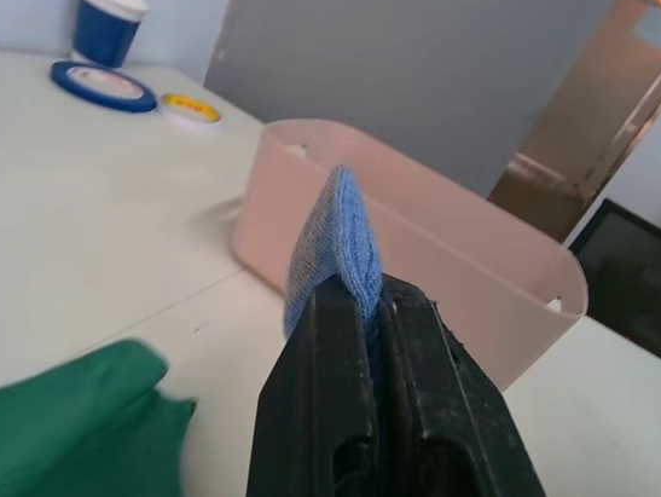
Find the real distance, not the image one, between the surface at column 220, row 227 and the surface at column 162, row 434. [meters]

Roughly 0.206 m.

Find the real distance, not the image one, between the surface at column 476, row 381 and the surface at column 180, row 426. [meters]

Roughly 0.174 m.

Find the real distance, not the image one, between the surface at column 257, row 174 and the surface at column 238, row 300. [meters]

Roughly 0.085 m.

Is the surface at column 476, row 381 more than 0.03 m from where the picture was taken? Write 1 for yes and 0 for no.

1

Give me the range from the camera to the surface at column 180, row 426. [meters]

Roughly 0.206 m.

